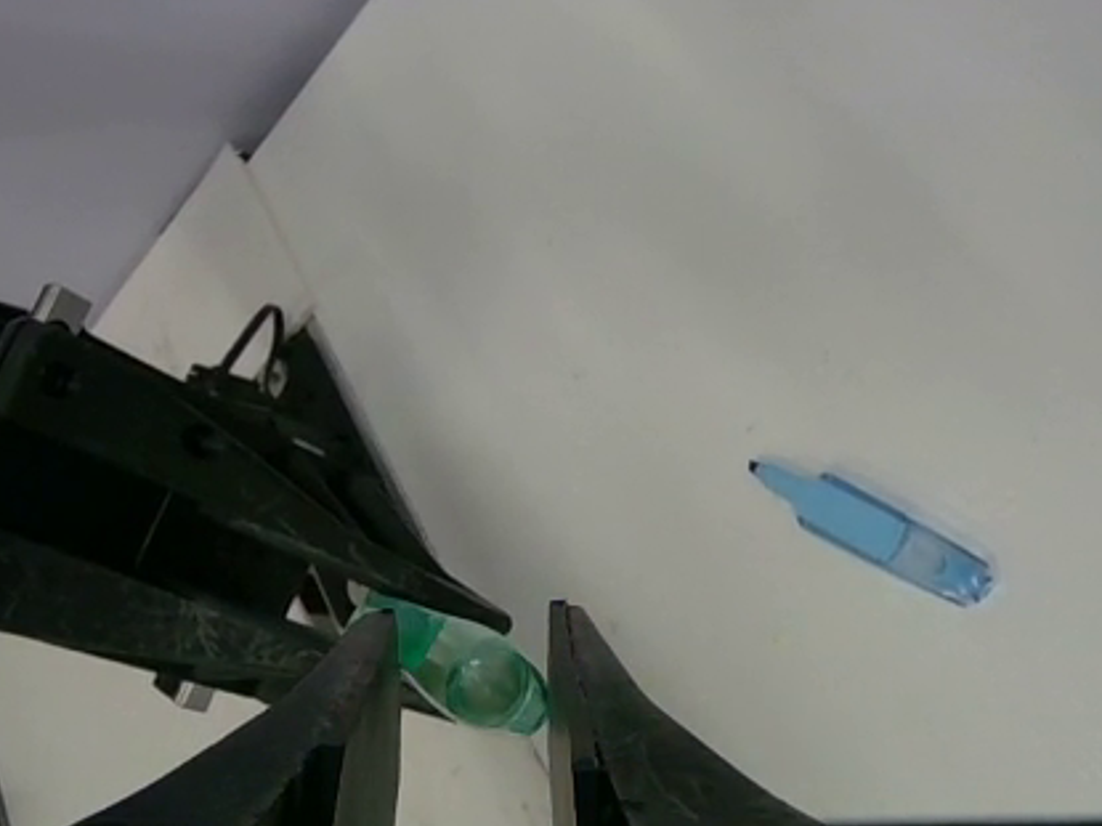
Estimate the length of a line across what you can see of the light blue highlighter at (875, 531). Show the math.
Actual size ≈ 11.7 cm
Opposite edges: (750, 465), (989, 592)
Apparent size = √((989 - 750)² + (592 - 465)²) = 271 px
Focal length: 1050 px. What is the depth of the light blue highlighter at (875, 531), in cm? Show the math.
Depth = focal length × actual size / apparent size = 1050 × 11.7 / 271 = 45.3 cm
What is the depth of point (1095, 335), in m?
0.411
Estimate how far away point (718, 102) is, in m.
0.527
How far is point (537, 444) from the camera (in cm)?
57.0
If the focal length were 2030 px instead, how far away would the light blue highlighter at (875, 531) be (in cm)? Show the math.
Depth = focal length × actual size / apparent size = 2030 × 11.7 / 271 = 87.6 cm
